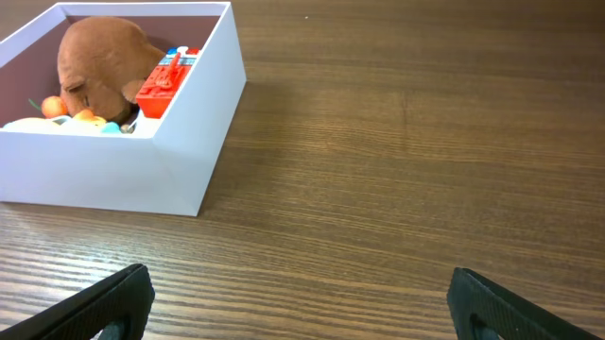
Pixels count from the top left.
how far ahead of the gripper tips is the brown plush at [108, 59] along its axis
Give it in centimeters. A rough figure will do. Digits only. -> 21
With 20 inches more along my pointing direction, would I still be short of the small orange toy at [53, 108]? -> no
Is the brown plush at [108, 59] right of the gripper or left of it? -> left
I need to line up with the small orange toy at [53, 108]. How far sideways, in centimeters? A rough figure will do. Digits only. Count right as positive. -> -23
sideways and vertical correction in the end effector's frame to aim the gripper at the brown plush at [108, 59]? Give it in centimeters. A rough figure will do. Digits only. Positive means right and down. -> (-17, -5)
